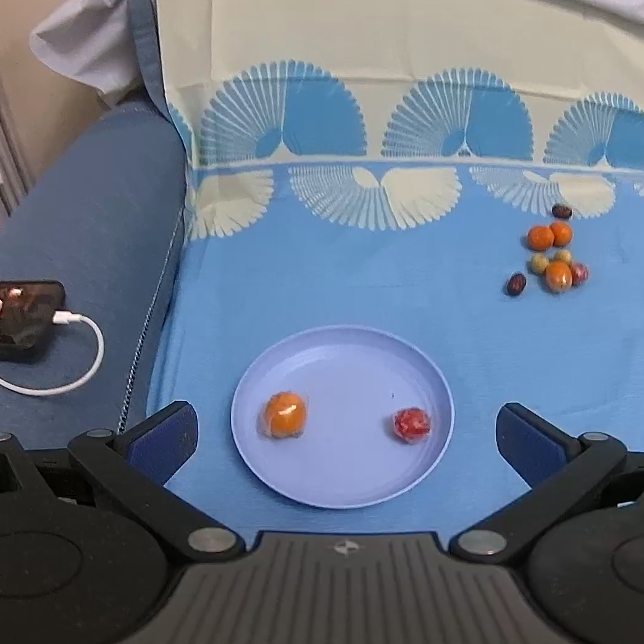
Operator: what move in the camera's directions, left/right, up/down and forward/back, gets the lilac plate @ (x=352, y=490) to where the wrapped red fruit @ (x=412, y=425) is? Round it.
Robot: Right 5 cm, then up 5 cm, then forward 3 cm.
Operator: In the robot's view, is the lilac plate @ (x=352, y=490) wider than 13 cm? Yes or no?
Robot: Yes.
